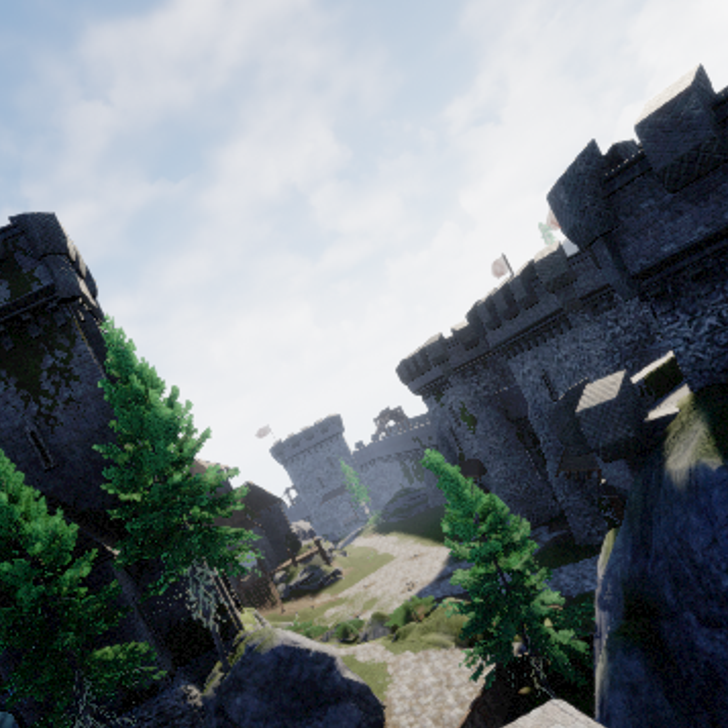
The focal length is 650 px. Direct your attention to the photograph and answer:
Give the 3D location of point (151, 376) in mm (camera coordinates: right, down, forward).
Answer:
(-7639, 562, 23025)

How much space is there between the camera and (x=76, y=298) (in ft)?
92.9

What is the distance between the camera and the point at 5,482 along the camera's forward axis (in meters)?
20.3

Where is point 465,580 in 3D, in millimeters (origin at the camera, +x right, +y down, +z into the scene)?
(3928, 8513, 24721)

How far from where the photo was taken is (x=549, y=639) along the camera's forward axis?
23049 millimetres

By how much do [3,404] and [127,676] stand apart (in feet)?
45.1

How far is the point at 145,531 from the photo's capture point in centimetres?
2126

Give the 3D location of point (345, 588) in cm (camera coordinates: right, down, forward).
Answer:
(-178, 2154, 5940)

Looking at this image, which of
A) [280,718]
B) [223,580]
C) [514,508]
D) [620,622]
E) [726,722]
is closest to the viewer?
[726,722]

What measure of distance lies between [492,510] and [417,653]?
402 inches

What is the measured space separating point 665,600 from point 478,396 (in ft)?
128

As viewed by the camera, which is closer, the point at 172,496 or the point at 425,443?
the point at 172,496

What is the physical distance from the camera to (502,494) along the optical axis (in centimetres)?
5402

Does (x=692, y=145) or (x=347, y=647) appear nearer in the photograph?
(x=692, y=145)

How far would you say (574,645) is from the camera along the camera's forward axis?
73.3 ft

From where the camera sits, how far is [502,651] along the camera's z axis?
2305 cm

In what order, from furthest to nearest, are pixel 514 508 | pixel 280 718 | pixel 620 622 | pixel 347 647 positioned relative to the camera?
1. pixel 514 508
2. pixel 347 647
3. pixel 280 718
4. pixel 620 622

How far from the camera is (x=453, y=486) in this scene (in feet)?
80.4

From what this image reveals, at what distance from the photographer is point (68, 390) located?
27.3 meters

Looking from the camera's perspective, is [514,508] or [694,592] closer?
[694,592]

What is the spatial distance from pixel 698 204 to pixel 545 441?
93.2ft

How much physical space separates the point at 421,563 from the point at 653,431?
3984 centimetres

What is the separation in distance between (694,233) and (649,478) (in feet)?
20.4
